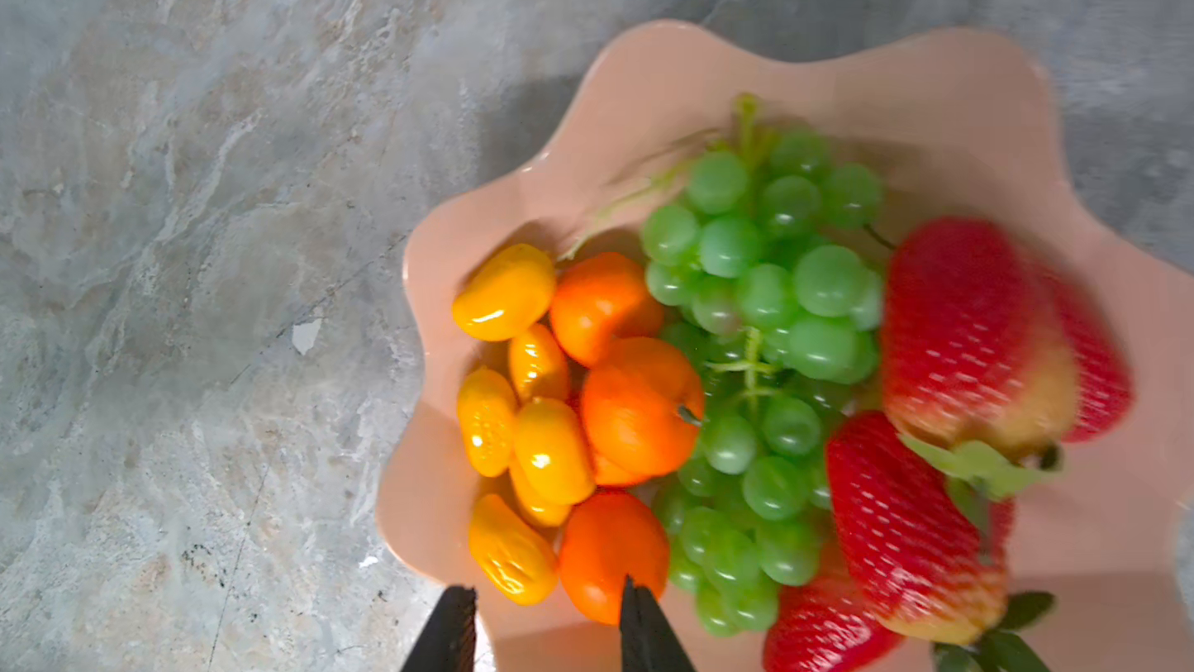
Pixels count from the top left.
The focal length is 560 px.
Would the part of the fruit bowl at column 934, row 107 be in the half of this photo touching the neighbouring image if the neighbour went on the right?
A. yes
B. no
A.

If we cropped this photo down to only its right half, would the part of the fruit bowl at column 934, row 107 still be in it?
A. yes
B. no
A.

